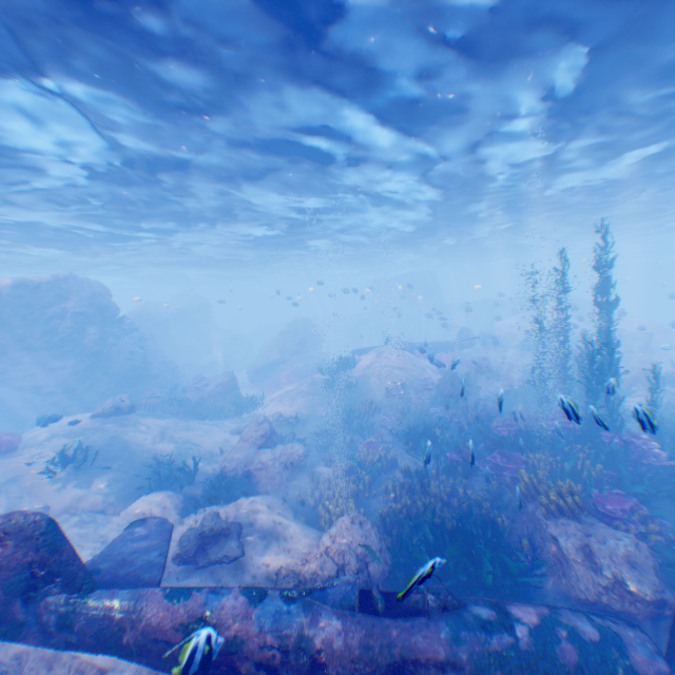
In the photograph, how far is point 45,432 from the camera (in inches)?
569

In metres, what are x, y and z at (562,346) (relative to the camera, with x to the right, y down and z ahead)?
(9.26, 0.37, 13.88)

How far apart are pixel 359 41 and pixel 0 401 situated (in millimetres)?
29344

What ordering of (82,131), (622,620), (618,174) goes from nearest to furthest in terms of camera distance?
(622,620) → (82,131) → (618,174)

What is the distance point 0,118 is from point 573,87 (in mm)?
17260

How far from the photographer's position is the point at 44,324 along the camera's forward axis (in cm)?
1950

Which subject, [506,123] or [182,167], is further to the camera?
[182,167]

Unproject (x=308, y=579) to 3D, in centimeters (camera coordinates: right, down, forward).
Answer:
(-57, 479, 668)

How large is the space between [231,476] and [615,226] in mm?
39880

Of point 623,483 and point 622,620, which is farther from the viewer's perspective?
point 623,483

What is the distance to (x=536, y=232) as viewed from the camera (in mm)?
32844

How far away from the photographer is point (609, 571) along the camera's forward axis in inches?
267

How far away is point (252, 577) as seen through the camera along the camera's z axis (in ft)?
25.0

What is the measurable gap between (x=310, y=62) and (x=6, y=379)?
2374cm

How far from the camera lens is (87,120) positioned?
10.4 m

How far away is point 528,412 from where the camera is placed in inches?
672

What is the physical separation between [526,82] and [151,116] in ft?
37.4

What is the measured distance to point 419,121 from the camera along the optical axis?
38.5ft

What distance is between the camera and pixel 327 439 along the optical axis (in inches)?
663

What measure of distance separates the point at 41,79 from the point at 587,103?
639 inches

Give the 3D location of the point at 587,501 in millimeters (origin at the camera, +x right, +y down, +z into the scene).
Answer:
(6419, 4203, 8648)

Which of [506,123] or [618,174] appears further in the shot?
[618,174]

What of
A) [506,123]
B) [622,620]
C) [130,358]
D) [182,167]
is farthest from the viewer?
[130,358]
